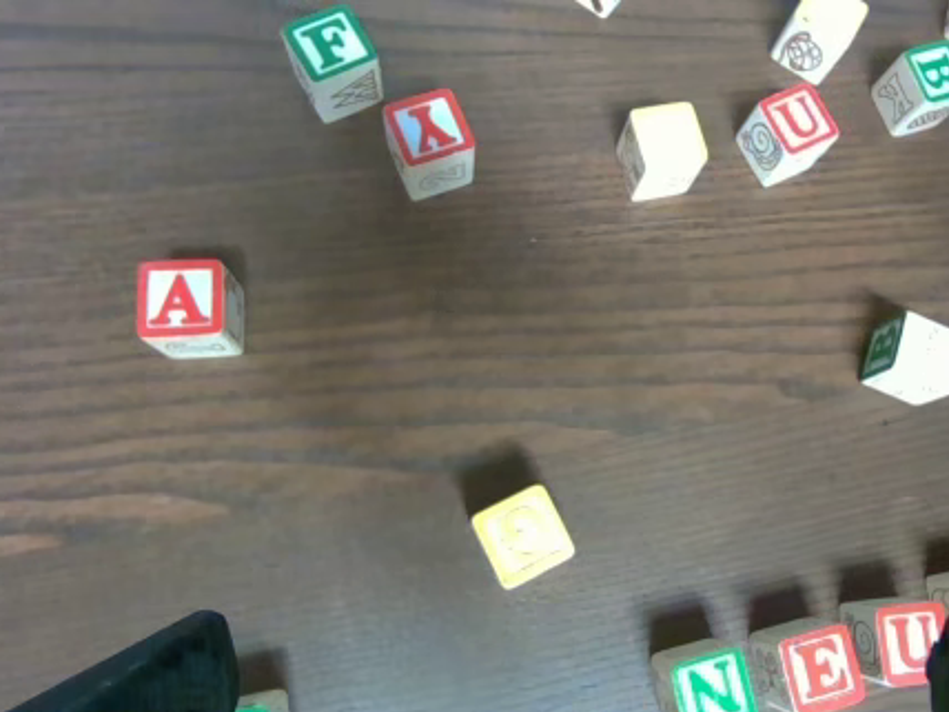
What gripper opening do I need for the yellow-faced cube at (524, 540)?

roughly 3.0cm

